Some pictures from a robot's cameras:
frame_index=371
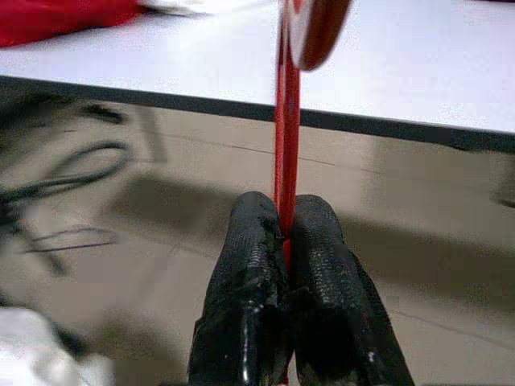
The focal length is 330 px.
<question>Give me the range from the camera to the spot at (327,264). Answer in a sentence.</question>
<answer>The camera sees the spot at (327,264) at a depth of 2.5 inches.</answer>
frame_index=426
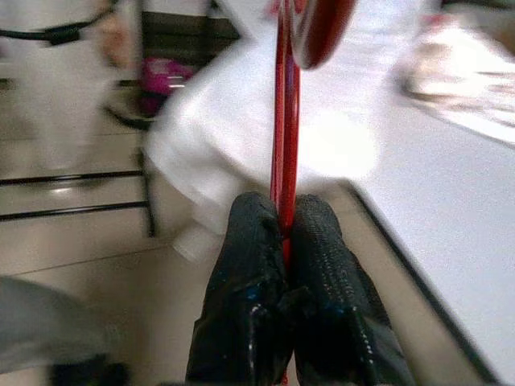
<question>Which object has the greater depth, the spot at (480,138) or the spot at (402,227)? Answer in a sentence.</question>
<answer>Ranking the spot at (480,138) and the spot at (402,227) by depth, the farther comes out as the spot at (480,138).</answer>
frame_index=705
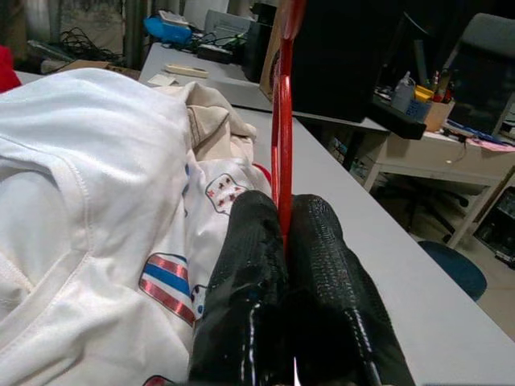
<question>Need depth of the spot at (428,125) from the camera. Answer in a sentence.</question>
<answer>The spot at (428,125) has a depth from the camera of 40.9 inches.</answer>
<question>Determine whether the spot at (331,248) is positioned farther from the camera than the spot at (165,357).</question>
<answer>no</answer>
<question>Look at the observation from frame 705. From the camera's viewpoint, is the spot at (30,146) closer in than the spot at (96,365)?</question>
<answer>no</answer>
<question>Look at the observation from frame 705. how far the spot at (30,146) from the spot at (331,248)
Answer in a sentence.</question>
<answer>The vector from the spot at (30,146) to the spot at (331,248) has a length of 8.0 inches.</answer>
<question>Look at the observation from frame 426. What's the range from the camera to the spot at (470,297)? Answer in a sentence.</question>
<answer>The spot at (470,297) has a depth from the camera of 10.2 inches.</answer>
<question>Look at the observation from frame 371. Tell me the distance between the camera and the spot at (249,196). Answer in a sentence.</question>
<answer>The z-distance from the camera to the spot at (249,196) is 3.3 inches.</answer>
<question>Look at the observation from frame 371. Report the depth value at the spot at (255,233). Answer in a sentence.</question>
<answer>The z-distance from the camera to the spot at (255,233) is 2.7 inches.</answer>
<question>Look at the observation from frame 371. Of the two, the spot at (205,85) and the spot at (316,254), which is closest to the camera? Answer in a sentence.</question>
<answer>Between the spot at (205,85) and the spot at (316,254), the one more in the foreground is the spot at (316,254).</answer>
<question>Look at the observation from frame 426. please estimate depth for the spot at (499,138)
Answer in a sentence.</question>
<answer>The camera sees the spot at (499,138) at a depth of 17.7 inches.</answer>
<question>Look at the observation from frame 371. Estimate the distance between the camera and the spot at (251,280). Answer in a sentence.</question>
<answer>Looking through the camera, the spot at (251,280) is about 2.3 inches away.</answer>
